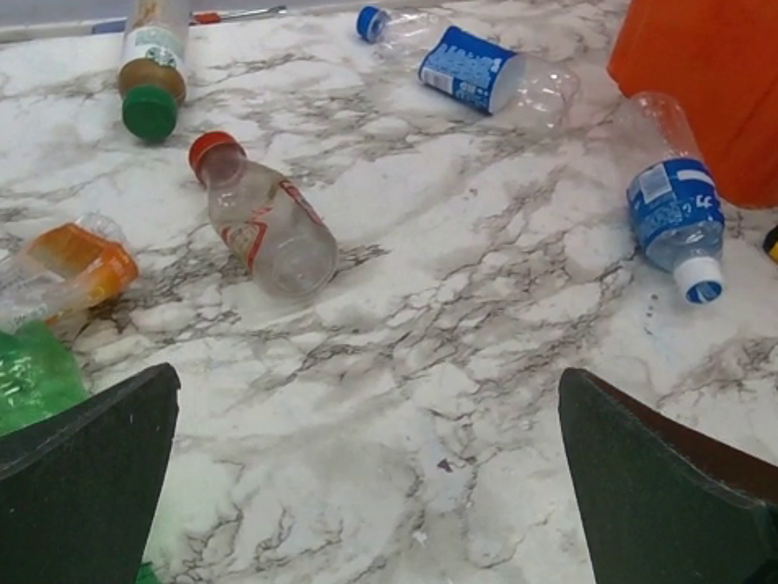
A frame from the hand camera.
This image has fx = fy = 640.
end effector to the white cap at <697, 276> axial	224 millimetres
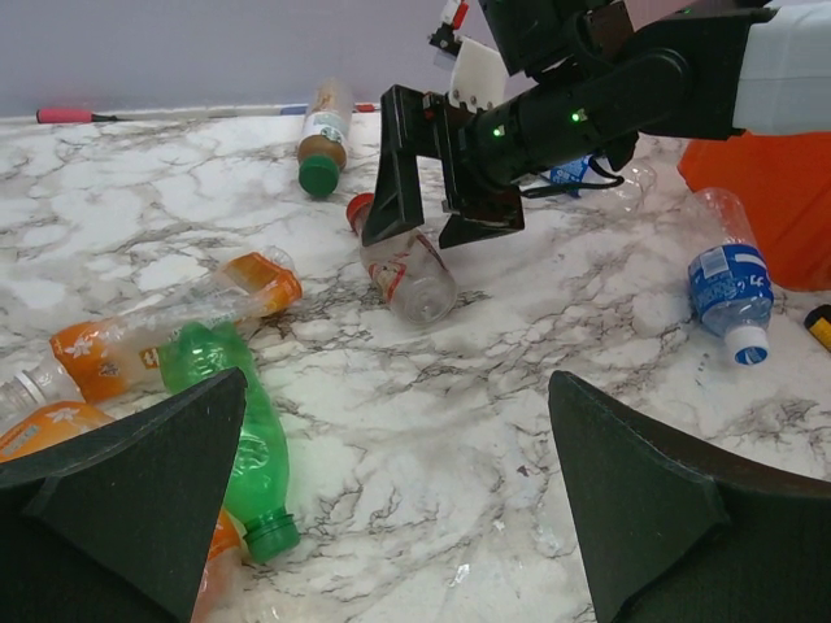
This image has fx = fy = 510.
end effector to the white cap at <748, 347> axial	175 millimetres
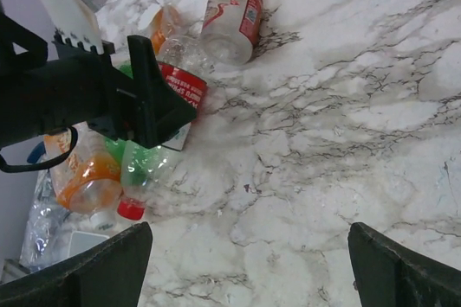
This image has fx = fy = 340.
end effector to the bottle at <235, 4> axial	301 millimetres
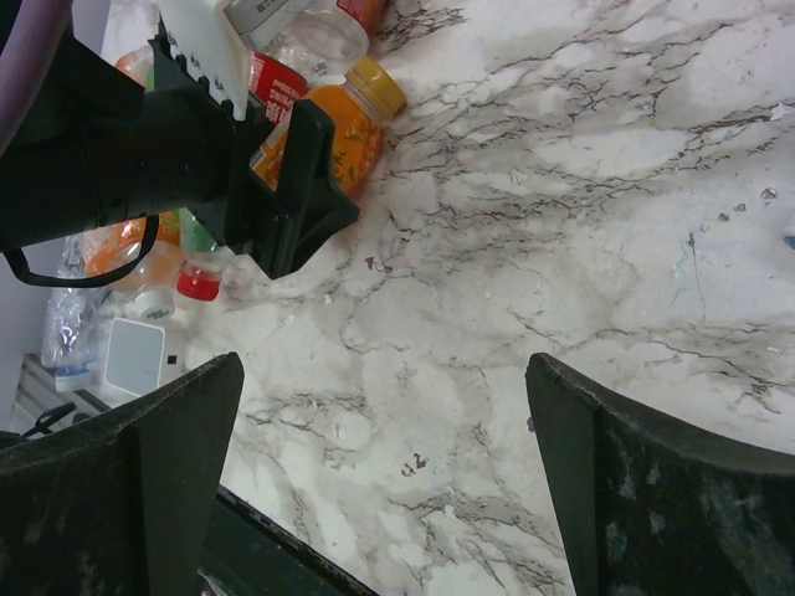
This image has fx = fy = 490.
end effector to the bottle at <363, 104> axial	210 millimetres
